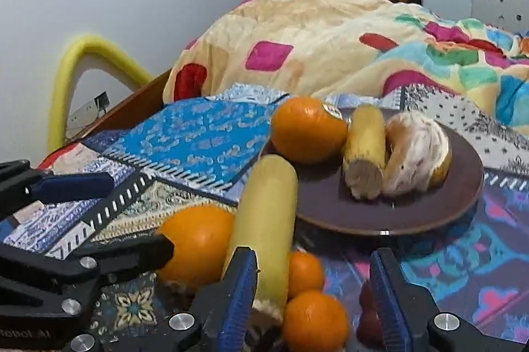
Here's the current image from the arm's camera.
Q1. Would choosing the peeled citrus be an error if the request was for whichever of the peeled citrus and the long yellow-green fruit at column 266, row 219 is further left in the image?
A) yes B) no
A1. A) yes

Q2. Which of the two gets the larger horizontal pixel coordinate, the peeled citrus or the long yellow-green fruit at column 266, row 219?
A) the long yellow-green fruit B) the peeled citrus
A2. B) the peeled citrus

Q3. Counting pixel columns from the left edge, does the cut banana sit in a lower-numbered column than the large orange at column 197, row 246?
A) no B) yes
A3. A) no

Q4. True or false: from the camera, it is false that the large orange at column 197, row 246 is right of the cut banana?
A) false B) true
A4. B) true

